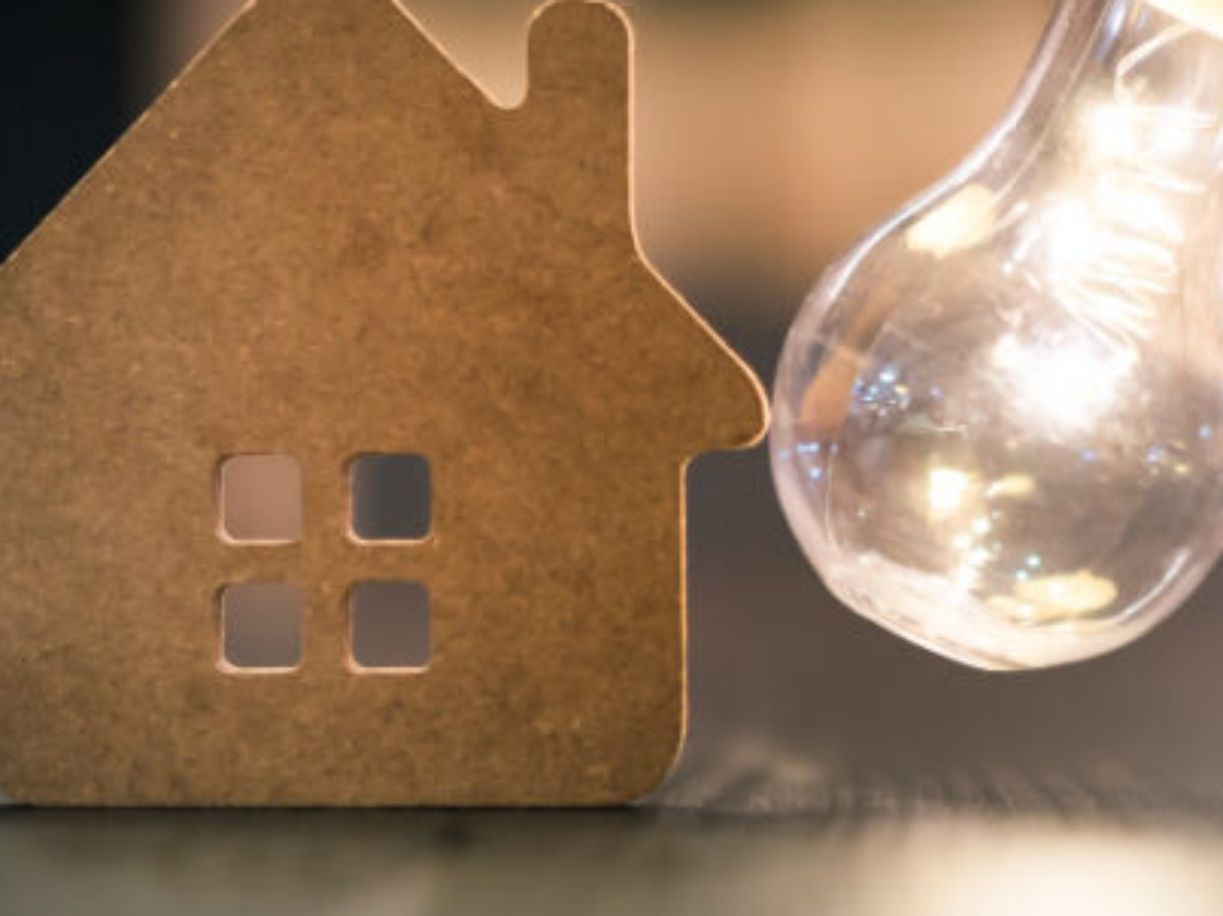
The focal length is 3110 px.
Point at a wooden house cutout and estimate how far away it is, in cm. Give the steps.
Pixel: (292, 429)
Endpoints: (147, 799), (559, 4)
Apparent size = sqrt((559 - 147)**2 + (799 - 4)**2) = 895 px
Real size ~ 10.4 cm
Depth = focal length * real size / apparent size = 3110 * 10.4 / 895 = 36.1 cm
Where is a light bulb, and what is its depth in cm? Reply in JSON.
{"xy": [1072, 289], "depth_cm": 35.0}
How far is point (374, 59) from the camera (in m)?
0.361
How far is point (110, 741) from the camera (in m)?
0.359
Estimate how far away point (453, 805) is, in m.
0.360
